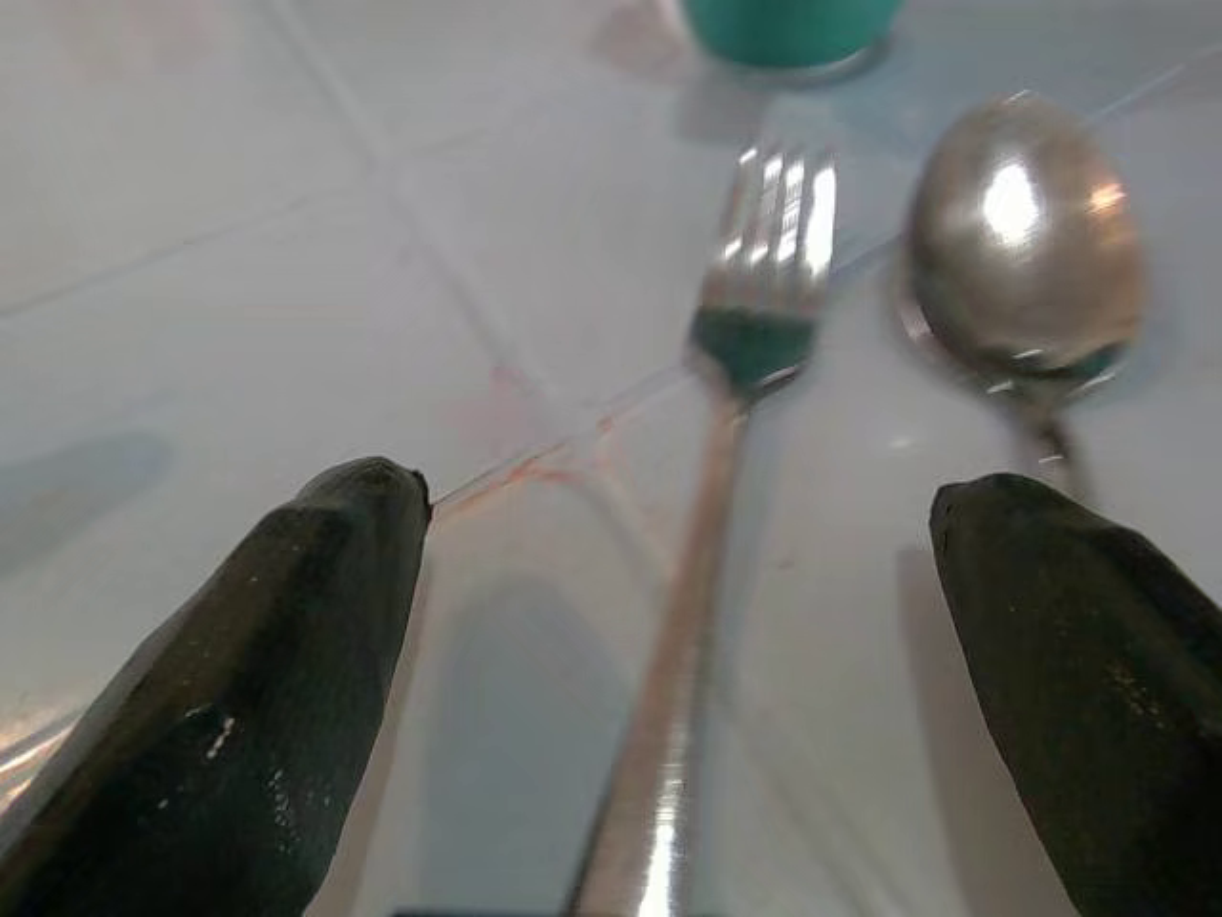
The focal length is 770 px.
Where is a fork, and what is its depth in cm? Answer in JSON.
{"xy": [766, 281], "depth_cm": 14.7}
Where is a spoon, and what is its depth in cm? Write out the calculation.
Location: (1024, 268)
Opposite edges: (904, 254), (1139, 321)
Span in pixels = sqrt((1139 - 904)^2 + (321 - 254)^2) = 244 px
Physical span: about 4.0 cm
Distance from the camera = focal length * physical span / span in pixels = 770 * 4.0 / 244 = 12.6 cm
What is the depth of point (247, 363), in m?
0.143
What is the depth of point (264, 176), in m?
0.190
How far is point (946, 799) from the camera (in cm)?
8.9
